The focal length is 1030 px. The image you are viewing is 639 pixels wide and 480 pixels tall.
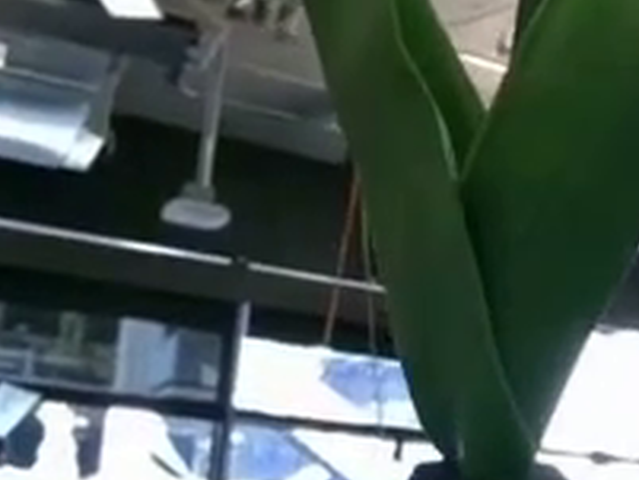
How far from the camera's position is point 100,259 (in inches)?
190.60

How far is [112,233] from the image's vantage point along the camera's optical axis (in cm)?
477.0

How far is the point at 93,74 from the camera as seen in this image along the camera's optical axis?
391.5 centimetres

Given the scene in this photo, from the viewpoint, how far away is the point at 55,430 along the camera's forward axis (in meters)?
4.562

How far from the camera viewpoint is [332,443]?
475.8 cm

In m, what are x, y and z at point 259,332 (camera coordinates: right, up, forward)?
(-0.277, -0.442, 4.937)

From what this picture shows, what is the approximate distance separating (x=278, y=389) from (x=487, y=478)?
15.705 ft

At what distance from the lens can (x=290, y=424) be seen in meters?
4.764

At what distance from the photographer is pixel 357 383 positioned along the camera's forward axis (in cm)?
492.3

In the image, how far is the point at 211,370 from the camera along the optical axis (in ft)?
15.824

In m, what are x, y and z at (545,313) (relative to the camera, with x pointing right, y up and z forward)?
(0.022, -0.007, 0.100)

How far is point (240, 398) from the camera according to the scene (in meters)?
4.776

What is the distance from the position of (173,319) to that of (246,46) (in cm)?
149.5

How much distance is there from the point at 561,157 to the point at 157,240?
15.627 ft

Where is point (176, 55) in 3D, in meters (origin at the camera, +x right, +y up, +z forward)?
(-0.496, 0.644, 3.803)
